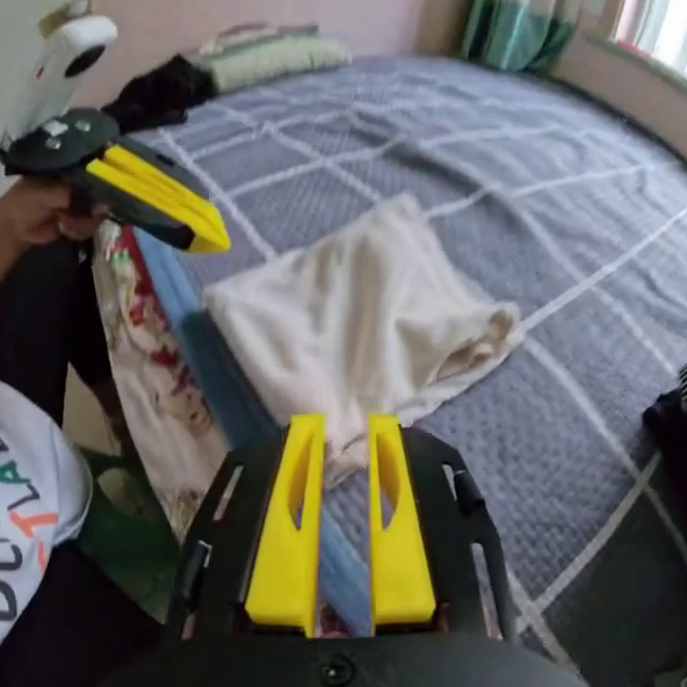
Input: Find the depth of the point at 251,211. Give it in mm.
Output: 352
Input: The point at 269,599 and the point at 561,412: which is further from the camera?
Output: point at 561,412
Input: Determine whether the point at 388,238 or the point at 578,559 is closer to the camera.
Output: point at 578,559
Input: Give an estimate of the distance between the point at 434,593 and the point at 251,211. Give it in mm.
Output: 382
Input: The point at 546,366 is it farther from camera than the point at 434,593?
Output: yes
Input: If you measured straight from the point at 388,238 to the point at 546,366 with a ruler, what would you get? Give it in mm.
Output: 171
